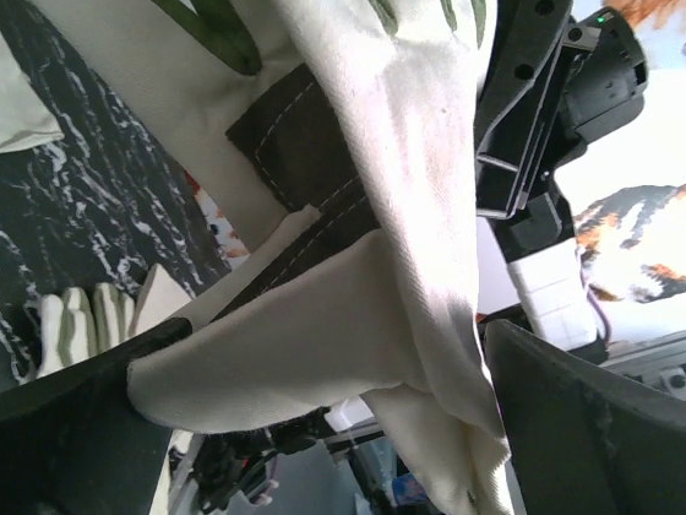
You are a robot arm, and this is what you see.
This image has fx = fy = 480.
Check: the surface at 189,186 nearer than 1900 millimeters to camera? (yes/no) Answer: yes
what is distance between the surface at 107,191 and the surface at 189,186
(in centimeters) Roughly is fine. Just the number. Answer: 21
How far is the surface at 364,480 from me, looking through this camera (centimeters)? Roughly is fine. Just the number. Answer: 107
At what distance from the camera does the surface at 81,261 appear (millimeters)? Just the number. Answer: 480
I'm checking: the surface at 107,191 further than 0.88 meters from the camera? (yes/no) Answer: no
